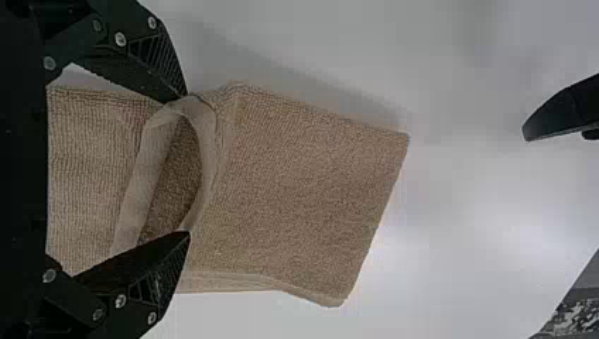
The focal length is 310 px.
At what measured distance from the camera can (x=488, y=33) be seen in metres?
0.244

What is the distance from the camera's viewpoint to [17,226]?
0.089 m

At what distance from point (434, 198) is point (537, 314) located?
0.337 m

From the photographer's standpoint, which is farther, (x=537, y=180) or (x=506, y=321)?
(x=506, y=321)

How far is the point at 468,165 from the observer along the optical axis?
0.298 meters

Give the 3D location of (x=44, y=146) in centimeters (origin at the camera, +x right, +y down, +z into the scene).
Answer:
(-7.9, -0.7, 9.3)

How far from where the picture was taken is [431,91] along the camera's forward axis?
0.252 m

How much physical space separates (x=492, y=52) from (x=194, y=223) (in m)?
0.275

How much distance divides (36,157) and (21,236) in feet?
0.077

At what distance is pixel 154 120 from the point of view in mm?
194

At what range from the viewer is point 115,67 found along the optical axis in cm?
13.8

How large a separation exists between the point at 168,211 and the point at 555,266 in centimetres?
50.0

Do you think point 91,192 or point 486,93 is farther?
point 486,93

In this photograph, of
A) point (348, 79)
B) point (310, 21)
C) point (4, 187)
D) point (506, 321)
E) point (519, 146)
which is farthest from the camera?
point (506, 321)

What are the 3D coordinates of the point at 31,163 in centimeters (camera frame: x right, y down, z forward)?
(-8.1, -0.1, 9.1)

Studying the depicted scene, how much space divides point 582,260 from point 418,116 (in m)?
0.387

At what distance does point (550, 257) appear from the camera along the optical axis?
16.06 inches

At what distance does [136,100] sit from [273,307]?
0.755 feet

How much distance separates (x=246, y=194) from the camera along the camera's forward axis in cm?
23.3

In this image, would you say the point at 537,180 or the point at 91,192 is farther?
the point at 537,180

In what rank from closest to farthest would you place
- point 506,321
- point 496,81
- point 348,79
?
point 348,79 < point 496,81 < point 506,321

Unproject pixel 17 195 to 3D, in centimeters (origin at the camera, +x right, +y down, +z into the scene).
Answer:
(-8.4, 0.8, 8.9)

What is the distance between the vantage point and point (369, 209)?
0.259 metres
